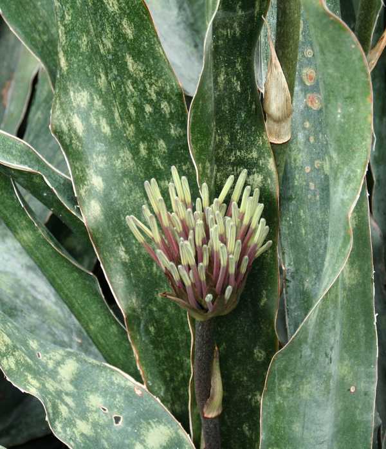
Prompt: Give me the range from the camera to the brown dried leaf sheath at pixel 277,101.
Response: 66.0 cm

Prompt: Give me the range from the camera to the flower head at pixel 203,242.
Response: 64.0 cm

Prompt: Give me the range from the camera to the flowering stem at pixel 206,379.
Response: 68.8 cm

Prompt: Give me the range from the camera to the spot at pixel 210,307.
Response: 63.2 cm

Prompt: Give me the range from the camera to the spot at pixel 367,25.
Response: 74.9 cm

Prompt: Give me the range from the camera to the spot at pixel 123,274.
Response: 75.0 cm

